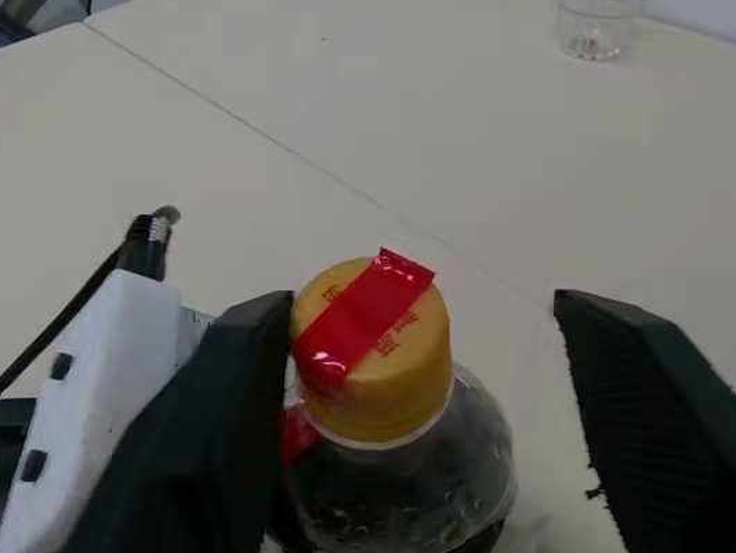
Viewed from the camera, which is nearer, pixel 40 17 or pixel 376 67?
pixel 376 67

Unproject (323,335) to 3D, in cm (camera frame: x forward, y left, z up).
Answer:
(8.9, 0.7, -0.9)

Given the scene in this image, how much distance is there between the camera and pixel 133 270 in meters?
0.126

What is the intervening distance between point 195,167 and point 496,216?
221 mm

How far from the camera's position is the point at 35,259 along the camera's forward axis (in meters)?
0.347

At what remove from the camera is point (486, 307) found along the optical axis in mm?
313

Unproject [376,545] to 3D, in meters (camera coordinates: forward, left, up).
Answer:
(0.110, -0.002, -0.053)

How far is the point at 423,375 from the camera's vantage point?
8.9 centimetres

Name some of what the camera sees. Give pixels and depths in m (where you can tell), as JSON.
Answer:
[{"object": "yellow cap", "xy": [370, 338], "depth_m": 0.089}, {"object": "small squat clear plastic bottle", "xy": [377, 450]}]

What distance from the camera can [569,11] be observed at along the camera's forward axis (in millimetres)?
472

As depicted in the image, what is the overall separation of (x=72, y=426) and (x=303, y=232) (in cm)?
26.8

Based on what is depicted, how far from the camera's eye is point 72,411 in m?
0.095

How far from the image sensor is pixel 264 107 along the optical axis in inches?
17.84

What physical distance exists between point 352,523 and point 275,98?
1.355 feet

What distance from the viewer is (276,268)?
0.336 meters

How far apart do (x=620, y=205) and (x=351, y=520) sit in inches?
12.69

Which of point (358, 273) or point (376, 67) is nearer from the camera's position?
point (358, 273)

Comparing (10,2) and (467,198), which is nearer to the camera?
(467,198)
